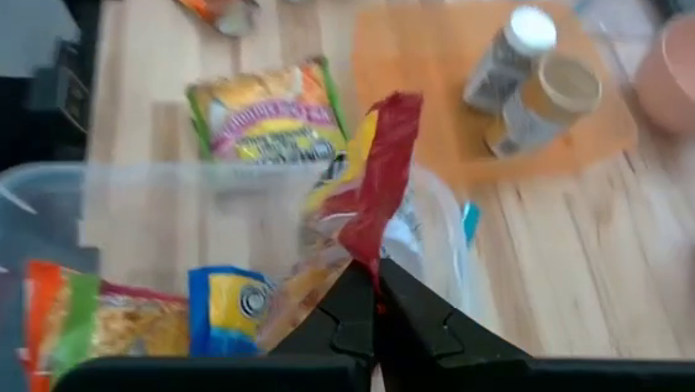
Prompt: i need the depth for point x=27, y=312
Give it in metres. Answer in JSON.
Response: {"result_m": 0.197}

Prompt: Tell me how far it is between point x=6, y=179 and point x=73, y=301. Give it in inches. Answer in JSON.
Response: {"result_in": 2.8}

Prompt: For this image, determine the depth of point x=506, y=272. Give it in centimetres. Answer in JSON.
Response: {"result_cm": 39.5}

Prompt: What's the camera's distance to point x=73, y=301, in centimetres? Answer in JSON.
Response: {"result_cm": 20.6}

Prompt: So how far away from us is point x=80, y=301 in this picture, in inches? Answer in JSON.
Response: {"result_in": 8.1}

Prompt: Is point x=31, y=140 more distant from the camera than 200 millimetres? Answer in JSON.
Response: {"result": true}

